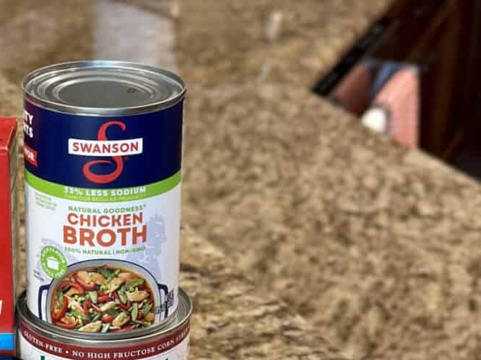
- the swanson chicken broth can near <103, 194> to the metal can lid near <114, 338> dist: 6.7 centimetres
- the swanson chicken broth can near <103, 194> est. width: 6.6 centimetres
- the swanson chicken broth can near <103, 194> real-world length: 11.8 centimetres
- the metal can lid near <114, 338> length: 7.5 centimetres
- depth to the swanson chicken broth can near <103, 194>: 73.2 centimetres
